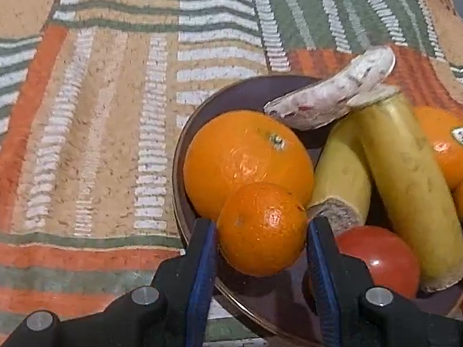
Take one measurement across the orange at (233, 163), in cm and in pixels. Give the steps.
Actual size ≈ 5.9 cm
Endpoints: (183, 172), (306, 151)
Apparent size = √((306 - 183)² + (172 - 151)²) = 125 px
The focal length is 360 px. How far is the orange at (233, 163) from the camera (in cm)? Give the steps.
Distance from the camera = focal length × actual size / apparent size = 360 × 5.9 / 125 = 17.0 cm
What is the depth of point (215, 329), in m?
0.15
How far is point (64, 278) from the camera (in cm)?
14.4
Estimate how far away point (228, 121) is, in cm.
16.2
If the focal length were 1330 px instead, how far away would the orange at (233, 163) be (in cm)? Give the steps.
Distance from the camera = focal length × actual size / apparent size = 1330 × 5.9 / 125 = 62.8 cm
